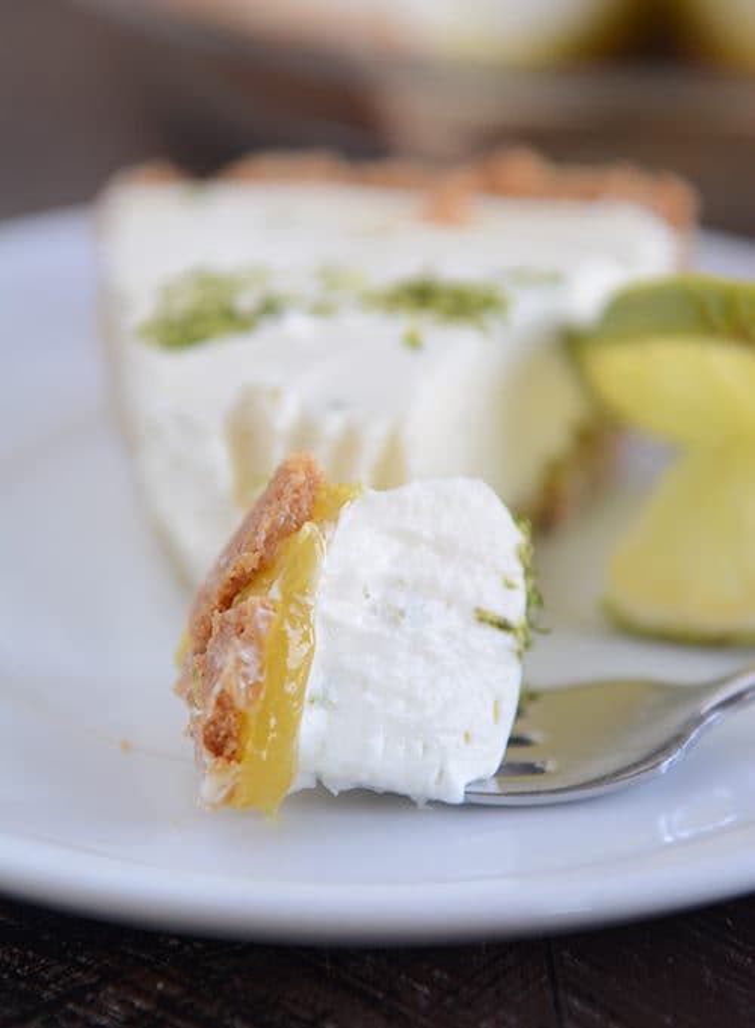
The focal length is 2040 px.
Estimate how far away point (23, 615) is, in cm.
25.9
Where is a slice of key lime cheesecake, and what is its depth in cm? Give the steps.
Position in the image: (363, 325)
Edges: (114, 370), (680, 261)
Size in pixels = √((680 - 114)² + (370 - 261)²) = 576 px
True size ≈ 8.0 cm
Depth = focal length × true size / size in pixels = 2040 × 8.0 / 576 = 28.3 cm
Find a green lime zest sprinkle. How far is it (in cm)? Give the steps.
Position in the image: (209, 308)
Edges: (139, 326), (281, 295)
Size in pixels = √((281 - 139)² + (326 - 295)²) = 145 px
True size ≈ 2.0 cm
Depth = focal length × true size / size in pixels = 2040 × 2.0 / 145 = 28.1 cm
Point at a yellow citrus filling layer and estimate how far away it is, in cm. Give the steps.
Position in the image: (286, 657)
Edges: (258, 808), (325, 485)
Size in pixels = √((325 - 258)² + (808 - 485)²) = 330 px
True size ≈ 3.3 cm
Depth = focal length × true size / size in pixels = 2040 × 3.3 / 330 = 20.4 cm
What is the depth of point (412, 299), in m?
0.279
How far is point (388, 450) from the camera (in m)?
0.257
